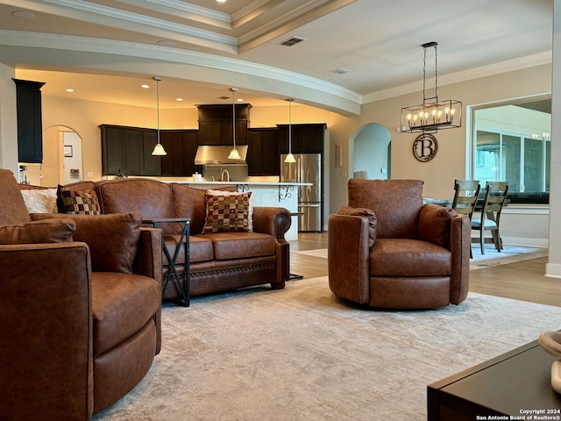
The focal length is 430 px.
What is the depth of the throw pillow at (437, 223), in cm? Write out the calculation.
Endpoints: (440, 205), (430, 243)
Real size ≈ 28.2 cm
Size in the image = sqrt((440 - 430)^2 + (243 - 205)^2) = 39 px
Distance from the camera = focal length * real size / size in the image = 430 * 28.2 / 39 = 310.9 cm
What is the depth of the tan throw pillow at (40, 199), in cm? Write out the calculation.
Endpoints: (22, 196), (56, 196)
Real size ≈ 23.7 cm
Size in the image = 56 - 22 = 34 px
Distance from the camera = focal length * real size / size in the image = 430 * 23.7 / 34 = 299.7 cm
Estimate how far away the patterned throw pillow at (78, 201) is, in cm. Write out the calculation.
Endpoints: (56, 199), (99, 202)
Real size ≈ 29.0 cm
Size in the image = sqrt((99 - 56)^2 + (202 - 199)^2) = 43 px
Distance from the camera = focal length * real size / size in the image = 430 * 29.0 / 43 = 290.0 cm
